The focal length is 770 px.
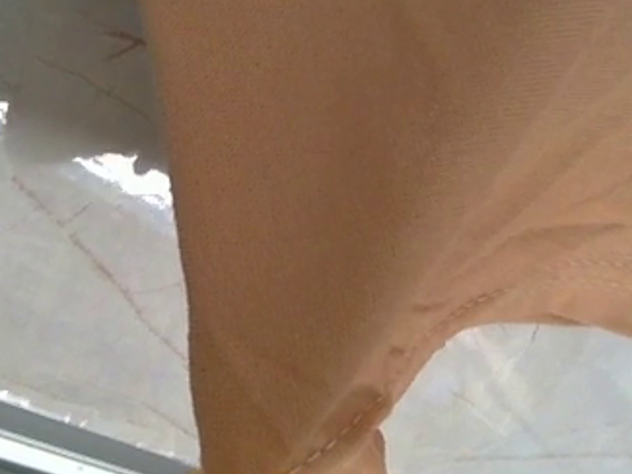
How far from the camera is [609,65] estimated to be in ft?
0.43

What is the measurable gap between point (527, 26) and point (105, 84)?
0.209 feet

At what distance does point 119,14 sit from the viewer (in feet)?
0.35

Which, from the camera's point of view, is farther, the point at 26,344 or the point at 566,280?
the point at 566,280

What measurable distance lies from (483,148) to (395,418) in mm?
73

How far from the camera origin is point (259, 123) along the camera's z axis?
0.329ft

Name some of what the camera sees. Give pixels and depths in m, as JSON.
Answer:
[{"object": "cloth", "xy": [457, 90], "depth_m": 0.118}]

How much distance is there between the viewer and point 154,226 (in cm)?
12.7

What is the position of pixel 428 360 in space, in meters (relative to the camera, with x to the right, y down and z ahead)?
(0.023, 0.026, 0.165)

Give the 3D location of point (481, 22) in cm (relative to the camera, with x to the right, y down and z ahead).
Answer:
(2.4, -3.2, 11.6)

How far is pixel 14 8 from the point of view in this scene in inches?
3.97

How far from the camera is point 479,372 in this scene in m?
0.17

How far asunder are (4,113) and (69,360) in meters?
0.05

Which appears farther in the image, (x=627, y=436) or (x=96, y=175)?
(x=627, y=436)

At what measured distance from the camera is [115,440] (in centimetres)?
15.4

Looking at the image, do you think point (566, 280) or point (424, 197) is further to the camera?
point (566, 280)

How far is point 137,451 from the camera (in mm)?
161
